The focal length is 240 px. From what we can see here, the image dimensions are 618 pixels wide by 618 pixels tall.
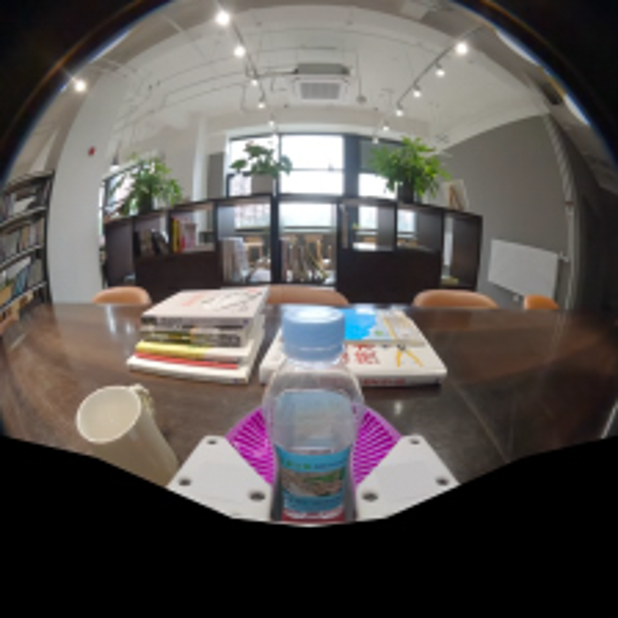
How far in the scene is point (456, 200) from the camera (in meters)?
1.46

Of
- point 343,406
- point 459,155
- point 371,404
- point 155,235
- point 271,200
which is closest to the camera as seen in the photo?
point 343,406

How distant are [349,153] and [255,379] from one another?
6309 mm

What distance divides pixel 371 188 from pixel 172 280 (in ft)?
17.75

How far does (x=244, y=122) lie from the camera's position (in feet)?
14.65

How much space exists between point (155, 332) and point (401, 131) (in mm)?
6660

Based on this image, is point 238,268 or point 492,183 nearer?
point 238,268

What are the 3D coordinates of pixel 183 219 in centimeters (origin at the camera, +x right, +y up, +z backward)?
(-88.8, 62.5, -144.6)

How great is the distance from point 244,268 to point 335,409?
163.9 centimetres

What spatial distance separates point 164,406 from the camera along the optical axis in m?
0.28

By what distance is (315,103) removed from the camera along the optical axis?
13.510 ft

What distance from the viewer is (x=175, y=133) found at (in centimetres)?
407.7

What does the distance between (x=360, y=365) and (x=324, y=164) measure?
19.959 feet

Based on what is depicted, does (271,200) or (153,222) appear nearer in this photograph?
(271,200)

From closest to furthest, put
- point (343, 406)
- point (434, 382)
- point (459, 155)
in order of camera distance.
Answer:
point (343, 406)
point (434, 382)
point (459, 155)

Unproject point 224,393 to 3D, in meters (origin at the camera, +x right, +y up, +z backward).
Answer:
(-0.124, -0.124, -0.322)

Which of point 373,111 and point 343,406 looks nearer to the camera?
point 343,406

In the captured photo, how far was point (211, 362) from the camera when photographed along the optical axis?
361 millimetres

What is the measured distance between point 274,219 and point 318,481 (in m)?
1.43

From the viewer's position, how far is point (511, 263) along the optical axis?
100.20 inches

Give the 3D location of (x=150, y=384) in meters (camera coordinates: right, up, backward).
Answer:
(-0.261, -0.125, -0.316)

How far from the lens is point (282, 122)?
4.55 meters

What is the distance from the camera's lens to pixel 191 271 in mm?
1468
